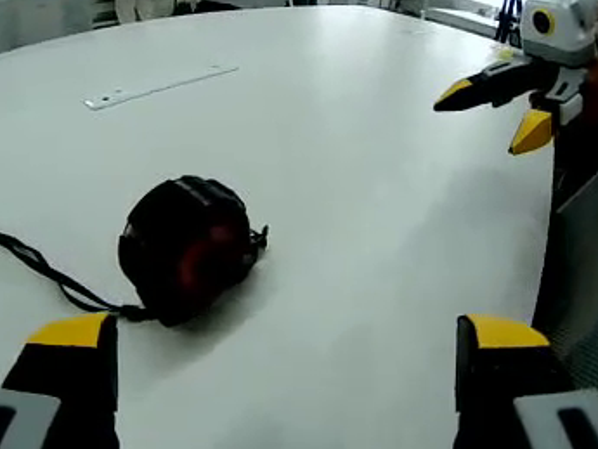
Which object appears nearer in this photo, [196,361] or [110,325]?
[110,325]

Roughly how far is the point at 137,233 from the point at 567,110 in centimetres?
34.4

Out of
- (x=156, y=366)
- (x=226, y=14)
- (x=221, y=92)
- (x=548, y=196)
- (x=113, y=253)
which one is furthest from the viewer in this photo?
(x=226, y=14)

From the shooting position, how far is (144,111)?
18.06 inches

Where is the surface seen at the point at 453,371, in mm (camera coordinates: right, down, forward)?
(99, 102, 214)

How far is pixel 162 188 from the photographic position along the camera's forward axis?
0.201 m

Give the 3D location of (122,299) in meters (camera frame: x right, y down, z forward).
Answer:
(-0.123, 0.057, 0.234)

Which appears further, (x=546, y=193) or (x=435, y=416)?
(x=546, y=193)

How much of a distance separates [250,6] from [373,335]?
7.009 feet

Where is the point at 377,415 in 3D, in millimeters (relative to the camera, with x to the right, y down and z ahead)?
(44, 115, 192)

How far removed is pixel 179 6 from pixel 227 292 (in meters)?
3.593

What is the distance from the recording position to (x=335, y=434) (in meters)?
0.182

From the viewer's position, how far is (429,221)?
33.8cm

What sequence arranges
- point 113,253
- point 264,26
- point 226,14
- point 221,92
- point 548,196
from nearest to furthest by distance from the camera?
1. point 113,253
2. point 548,196
3. point 221,92
4. point 264,26
5. point 226,14

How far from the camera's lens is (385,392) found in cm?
20.4

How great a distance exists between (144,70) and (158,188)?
1.688ft

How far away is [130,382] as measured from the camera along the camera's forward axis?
0.622 feet

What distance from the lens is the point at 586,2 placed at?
0.214m

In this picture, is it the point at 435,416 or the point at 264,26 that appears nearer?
the point at 435,416

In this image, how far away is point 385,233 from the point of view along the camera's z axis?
1.049 feet

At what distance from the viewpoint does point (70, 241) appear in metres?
0.264

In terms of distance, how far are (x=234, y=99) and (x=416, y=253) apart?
1.193 feet

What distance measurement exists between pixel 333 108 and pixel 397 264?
0.320 metres
